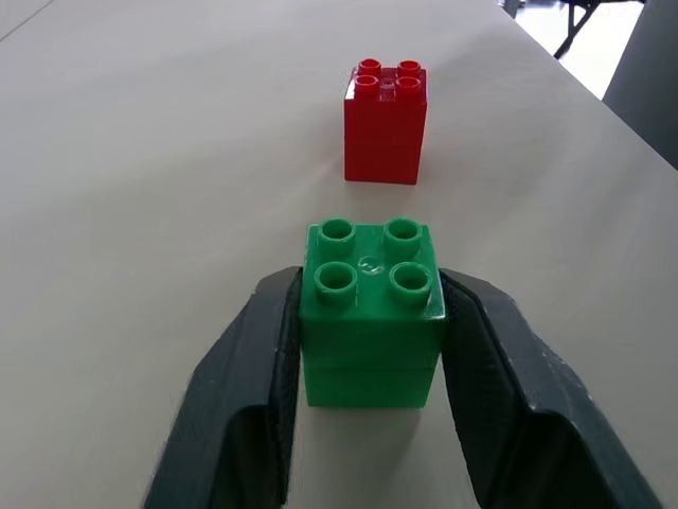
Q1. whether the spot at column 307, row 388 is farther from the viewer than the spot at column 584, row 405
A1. Yes.

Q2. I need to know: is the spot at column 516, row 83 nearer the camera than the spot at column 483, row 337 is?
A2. No.

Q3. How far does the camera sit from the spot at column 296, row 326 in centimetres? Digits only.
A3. 8.5

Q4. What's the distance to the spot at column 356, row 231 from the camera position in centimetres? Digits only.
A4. 10.2

